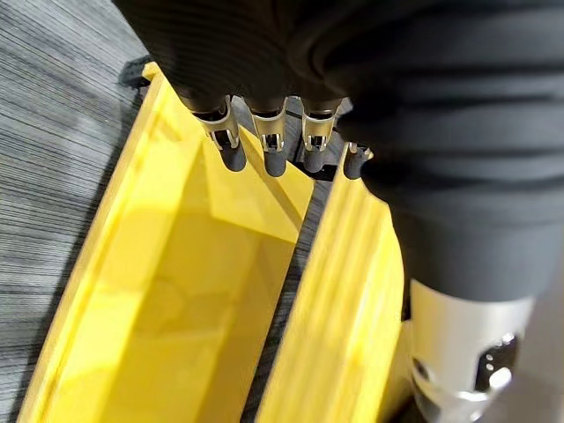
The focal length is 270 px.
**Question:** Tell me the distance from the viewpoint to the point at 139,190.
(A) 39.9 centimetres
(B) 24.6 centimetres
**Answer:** A

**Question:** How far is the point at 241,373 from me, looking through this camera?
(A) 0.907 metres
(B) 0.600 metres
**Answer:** B

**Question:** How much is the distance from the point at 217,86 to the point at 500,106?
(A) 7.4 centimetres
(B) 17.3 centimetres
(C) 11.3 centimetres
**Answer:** A

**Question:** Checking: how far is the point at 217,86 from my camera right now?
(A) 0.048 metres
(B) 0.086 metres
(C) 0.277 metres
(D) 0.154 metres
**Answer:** B

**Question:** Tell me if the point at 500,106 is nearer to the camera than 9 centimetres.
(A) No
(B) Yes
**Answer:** B

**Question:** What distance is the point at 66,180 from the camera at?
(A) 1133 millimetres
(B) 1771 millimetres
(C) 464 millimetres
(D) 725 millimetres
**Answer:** C

